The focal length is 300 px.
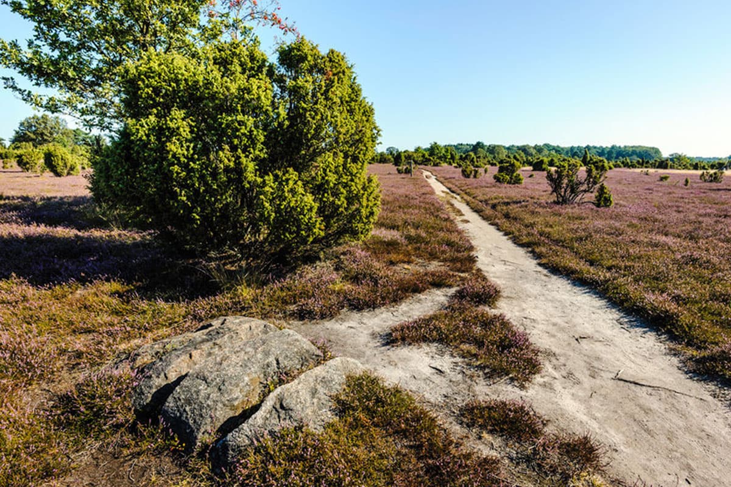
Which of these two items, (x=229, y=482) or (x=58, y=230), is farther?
(x=58, y=230)

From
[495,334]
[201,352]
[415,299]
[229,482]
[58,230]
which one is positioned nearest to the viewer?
[229,482]

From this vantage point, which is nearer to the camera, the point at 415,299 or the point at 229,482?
the point at 229,482

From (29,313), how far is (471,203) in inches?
1009

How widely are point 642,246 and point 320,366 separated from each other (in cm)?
1434

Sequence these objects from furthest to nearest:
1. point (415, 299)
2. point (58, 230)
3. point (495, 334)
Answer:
1. point (58, 230)
2. point (415, 299)
3. point (495, 334)

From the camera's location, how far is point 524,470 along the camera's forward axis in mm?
3412

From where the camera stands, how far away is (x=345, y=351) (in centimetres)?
570

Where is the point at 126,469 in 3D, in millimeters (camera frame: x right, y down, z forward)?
(-2674, 2531, 3303)

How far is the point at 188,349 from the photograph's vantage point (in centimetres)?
459

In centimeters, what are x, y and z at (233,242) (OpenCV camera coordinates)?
(-328, -2, 735)

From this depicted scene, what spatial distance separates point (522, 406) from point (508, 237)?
12.3 metres

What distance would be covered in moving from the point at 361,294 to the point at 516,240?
33.0 ft

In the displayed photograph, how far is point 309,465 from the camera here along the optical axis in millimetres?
3156

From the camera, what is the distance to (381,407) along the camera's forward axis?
4012mm

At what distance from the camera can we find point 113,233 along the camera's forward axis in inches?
460

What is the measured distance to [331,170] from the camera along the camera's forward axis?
7.82 meters

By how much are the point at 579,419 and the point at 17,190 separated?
122ft

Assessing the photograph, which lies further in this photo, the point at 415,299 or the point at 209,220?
the point at 415,299

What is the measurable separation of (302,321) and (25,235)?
37.2ft

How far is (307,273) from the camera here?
8.97 metres

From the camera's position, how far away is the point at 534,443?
3742 mm

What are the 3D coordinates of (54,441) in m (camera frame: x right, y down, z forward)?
(-3.56, 2.27, 3.38)
